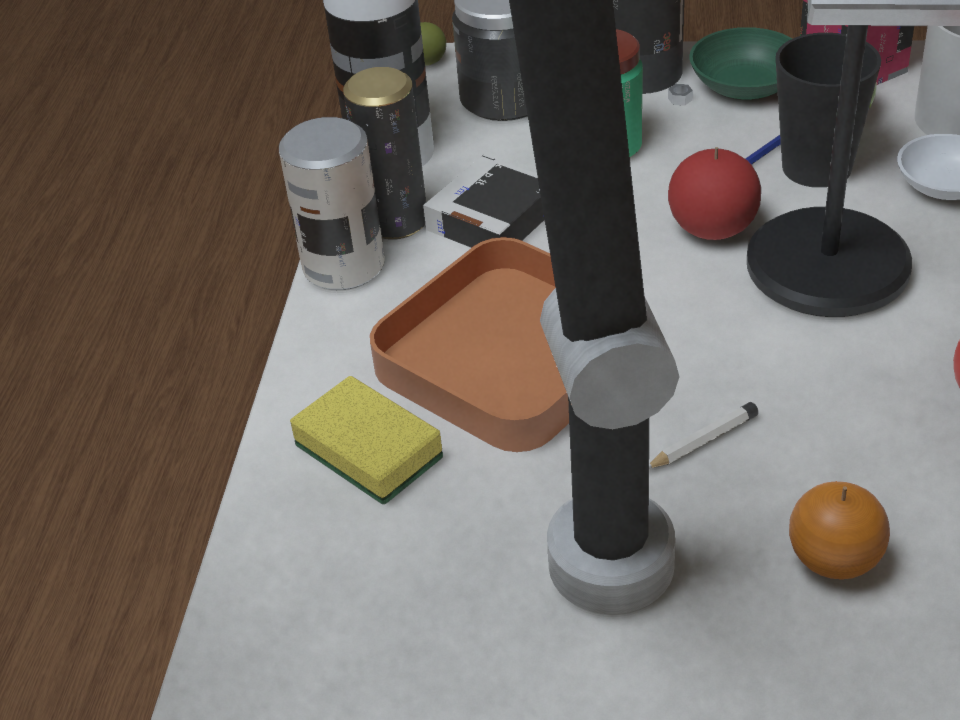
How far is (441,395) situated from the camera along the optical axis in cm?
100.7

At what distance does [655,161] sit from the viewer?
1237 millimetres

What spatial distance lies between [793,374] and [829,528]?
0.193 m

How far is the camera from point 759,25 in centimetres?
272.0

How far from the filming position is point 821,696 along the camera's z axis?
0.833 metres

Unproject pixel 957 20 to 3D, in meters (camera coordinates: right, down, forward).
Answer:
(0.243, -0.173, 0.740)

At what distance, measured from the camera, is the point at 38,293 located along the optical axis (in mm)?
2273

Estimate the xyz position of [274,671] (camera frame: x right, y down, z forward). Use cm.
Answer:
(-12.4, 18.7, 87.4)

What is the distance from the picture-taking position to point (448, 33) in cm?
278.0

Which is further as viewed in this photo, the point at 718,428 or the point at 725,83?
the point at 725,83

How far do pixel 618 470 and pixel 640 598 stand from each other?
10.0cm

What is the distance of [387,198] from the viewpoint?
3.770 ft

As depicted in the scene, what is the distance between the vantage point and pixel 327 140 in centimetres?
107.6

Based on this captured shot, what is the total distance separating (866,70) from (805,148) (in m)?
0.078

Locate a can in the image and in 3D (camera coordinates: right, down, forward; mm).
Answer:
(332, 202), at (-109, -117, 1077)

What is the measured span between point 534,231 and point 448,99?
21.9 cm

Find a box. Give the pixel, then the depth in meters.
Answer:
(486, 204), 1.163 meters

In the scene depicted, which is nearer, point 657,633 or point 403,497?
point 657,633

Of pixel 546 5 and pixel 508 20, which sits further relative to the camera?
pixel 508 20
